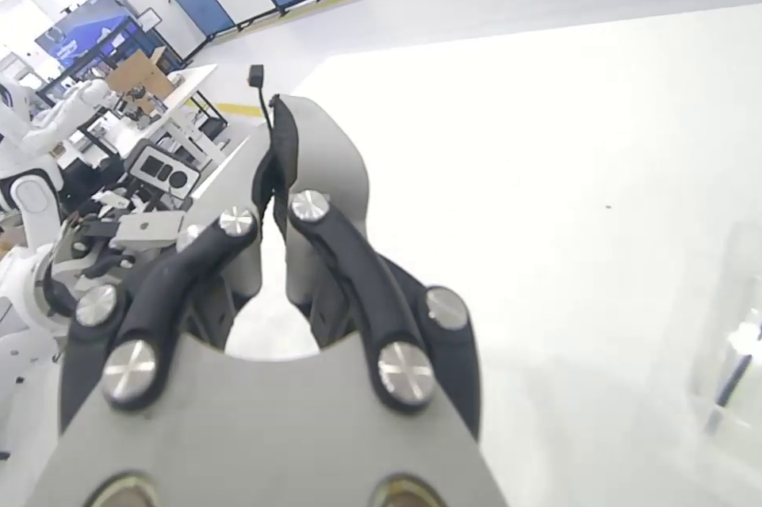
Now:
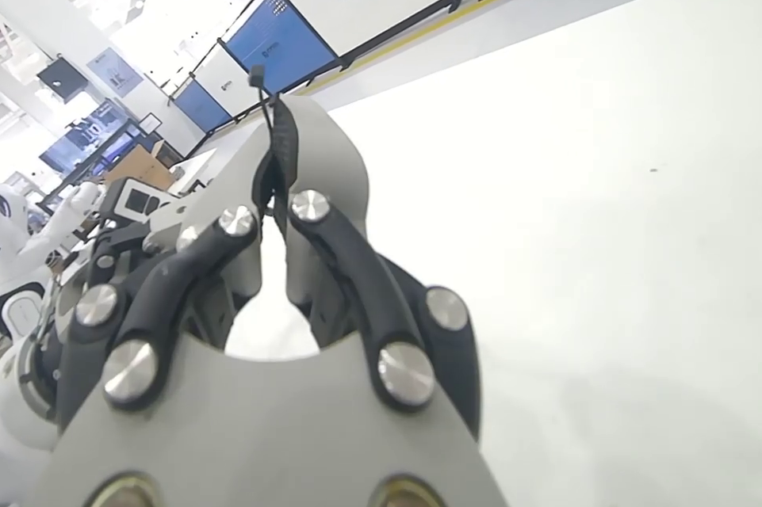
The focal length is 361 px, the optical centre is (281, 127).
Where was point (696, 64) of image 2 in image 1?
[687, 117]
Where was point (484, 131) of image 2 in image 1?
[478, 128]
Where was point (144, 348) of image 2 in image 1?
on the gripper
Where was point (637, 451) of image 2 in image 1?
[515, 425]
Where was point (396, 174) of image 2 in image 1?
[388, 148]
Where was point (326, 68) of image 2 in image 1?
out of view
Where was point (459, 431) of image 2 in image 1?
on the gripper
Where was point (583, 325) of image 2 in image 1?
[507, 328]
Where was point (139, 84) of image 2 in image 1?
out of view
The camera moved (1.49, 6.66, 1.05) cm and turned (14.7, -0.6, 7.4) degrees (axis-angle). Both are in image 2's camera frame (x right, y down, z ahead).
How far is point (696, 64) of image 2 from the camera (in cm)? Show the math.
Same point in image 1: (687, 117)
Lens distortion: small
Corrected for the turn = (687, 117) rotated by (-14.7, 0.6, -7.4) degrees = (700, 157)
Shift in y = 157 - 64 = 93 px
Pixels from centre = 157 - 127 = 30 px
Depth = (focal length * move down - pixels from centre * move ahead) / shift = (361 * 6.66 - 30 * 1.05) / 93 = (2404.26 - 31.5) / 93 = 2372.76 / 93 = 25.5 cm
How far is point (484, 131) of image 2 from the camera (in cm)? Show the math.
Same point in image 1: (478, 128)
Lens distortion: small
Corrected for the turn = (478, 128) rotated by (-14.7, 0.6, -7.4) degrees = (493, 196)
Shift in y = 196 - 131 = 65 px
Pixels from centre = 196 - 127 = 69 px
Depth = (focal length * move down - pixels from centre * move ahead) / shift = (361 * 6.66 - 69 * 1.05) / 65 = (2404.26 - 72.45) / 65 = 2331.81 / 65 = 35.9 cm
